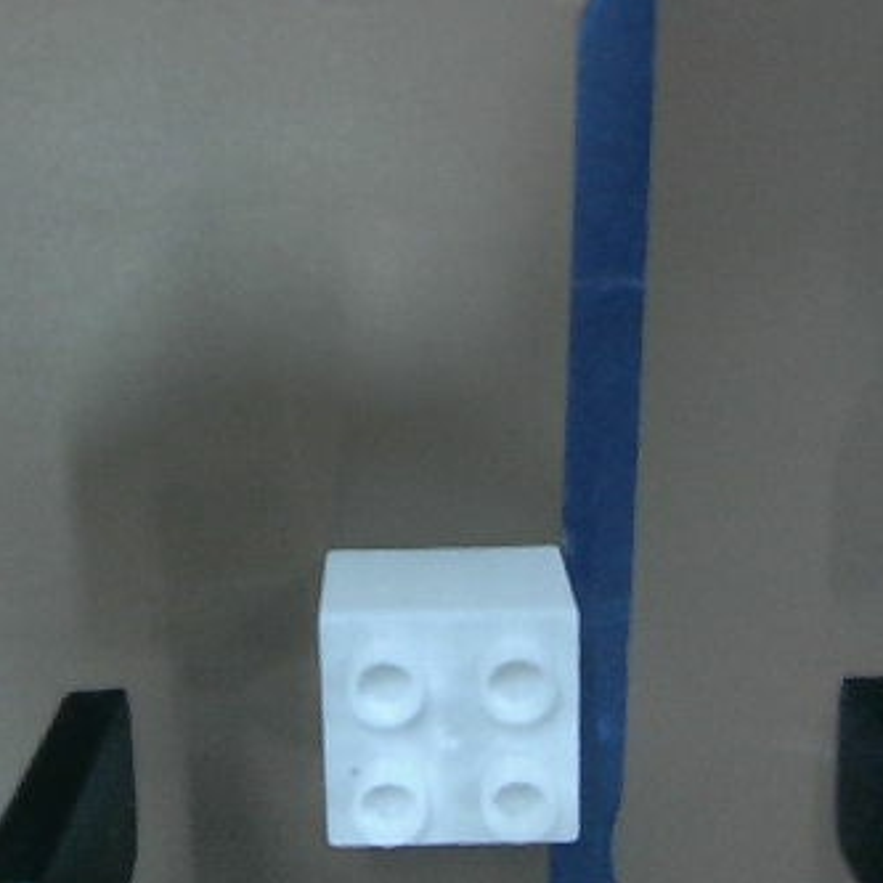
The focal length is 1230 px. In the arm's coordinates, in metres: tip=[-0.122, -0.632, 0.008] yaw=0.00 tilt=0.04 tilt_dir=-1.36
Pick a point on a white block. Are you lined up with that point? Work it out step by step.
White block: at (446, 643)
Where the gripper would land: (476, 718)
Error right in the image ≈ -0.004 m
Error up in the image ≈ 0.014 m
Image right, in the arm's axes = (cos(yaw), sin(yaw)) = (cos(0.00), sin(0.00)) = (1.000, 0.000)
Image up, in the arm's axes = (-sin(yaw), cos(yaw)) = (0.000, 1.000)
Move = error right × image right + error up × image up = -0.004 × (1.000, 0.000) + 0.014 × (0.000, 1.000) = (-0.004, 0.014) m
Goal = tip + move = (-0.122, -0.632) + (-0.004, 0.014) = (-0.126, -0.618) m
Length of the move = √((-0.004)² + 0.014²) = 0.015 m
Lined up (within 0.02 m)? 0.015 < 0.02, so yes
